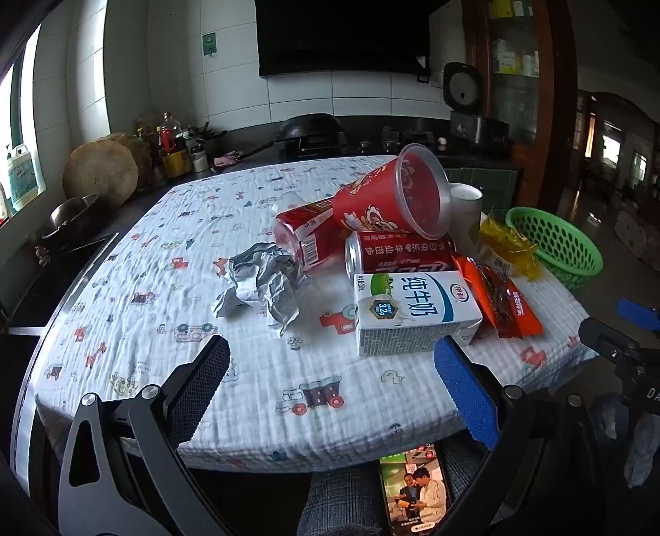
What's the z-distance of the surface at column 249, row 443 from the camera? Reply in plain English.
That's 150 mm.
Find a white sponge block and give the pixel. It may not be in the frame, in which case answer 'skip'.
skip
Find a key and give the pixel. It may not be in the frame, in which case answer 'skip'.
skip
i need the depth for the tipped red plastic cup
Reply in plain English. It may not be in the frame, in which case answer 'skip'.
Close to 199 mm.
Locate a cloth-covered table and estimate the distance from the camera (millimeters). It may not be in the frame, in which case answer 'skip'.
column 164, row 297, 282 mm
Give me the range from the camera to the wok located at column 309, row 128. Reply in plain English. It may not be in the frame, in which case answer 'skip'.
938 mm, roughly.
